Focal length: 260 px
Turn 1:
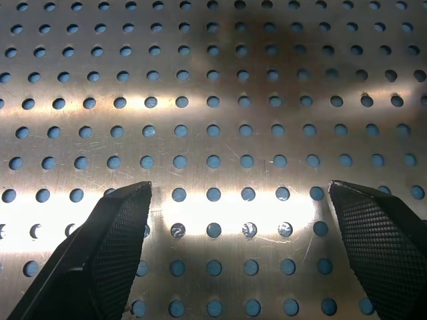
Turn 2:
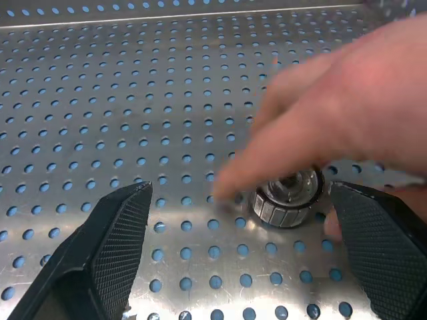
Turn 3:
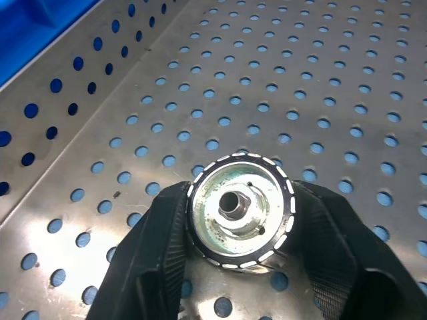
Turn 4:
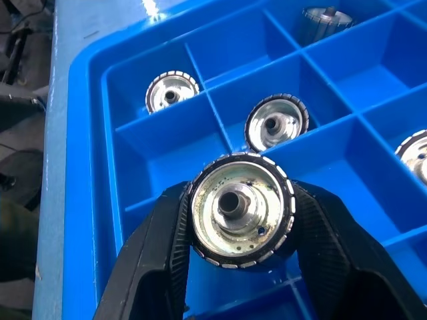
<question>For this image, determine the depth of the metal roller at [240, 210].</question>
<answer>~3 inches.</answer>
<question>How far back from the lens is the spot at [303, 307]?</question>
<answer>~4 inches.</answer>
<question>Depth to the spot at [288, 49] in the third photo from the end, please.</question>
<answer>~10 inches.</answer>
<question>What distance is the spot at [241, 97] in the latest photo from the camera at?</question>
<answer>~6 inches.</answer>
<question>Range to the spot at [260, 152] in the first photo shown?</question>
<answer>~5 inches.</answer>
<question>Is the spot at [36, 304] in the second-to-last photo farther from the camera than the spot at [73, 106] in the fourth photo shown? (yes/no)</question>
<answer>No.</answer>
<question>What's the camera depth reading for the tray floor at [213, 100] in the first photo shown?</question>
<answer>~5 inches.</answer>
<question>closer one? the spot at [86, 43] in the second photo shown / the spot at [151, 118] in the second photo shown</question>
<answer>The spot at [151, 118] in the second photo shown.</answer>
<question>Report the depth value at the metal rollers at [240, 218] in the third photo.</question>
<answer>~3 inches.</answer>
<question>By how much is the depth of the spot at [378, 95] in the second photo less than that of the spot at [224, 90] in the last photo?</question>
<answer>3 inches.</answer>
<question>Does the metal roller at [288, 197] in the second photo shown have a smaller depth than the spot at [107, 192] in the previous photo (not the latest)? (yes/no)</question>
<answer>No.</answer>
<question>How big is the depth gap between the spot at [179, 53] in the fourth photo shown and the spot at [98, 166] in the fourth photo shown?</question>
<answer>~2 inches.</answer>
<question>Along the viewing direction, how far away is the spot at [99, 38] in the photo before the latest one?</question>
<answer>~5 inches.</answer>
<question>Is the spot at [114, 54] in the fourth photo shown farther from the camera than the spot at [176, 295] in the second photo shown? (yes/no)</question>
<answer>Yes.</answer>
